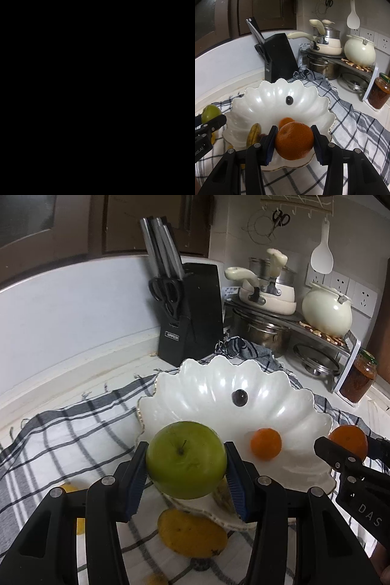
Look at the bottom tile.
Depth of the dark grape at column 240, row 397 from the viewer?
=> Approximately 31.6 centimeters.
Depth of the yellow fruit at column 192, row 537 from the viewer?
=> Approximately 13.6 centimeters.
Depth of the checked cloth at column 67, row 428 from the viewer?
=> Approximately 25.0 centimeters.
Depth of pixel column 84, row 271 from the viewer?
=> Approximately 24.3 centimeters.
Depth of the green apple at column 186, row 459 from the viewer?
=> Approximately 8.6 centimeters.
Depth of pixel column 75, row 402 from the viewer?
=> Approximately 30.2 centimeters.
